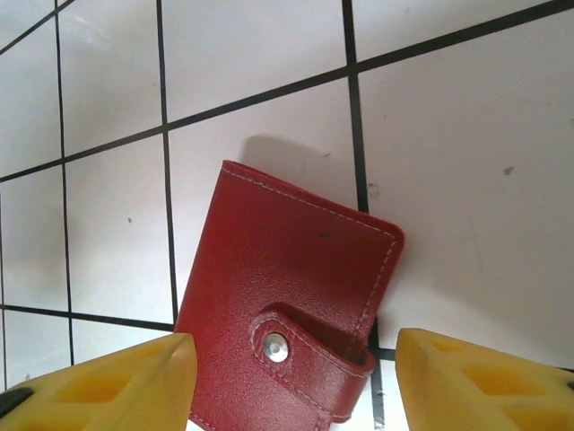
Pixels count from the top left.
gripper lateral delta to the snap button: Left 0.6 centimetres.
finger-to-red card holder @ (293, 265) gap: 3.3 centimetres.
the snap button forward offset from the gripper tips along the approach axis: 1.9 centimetres.
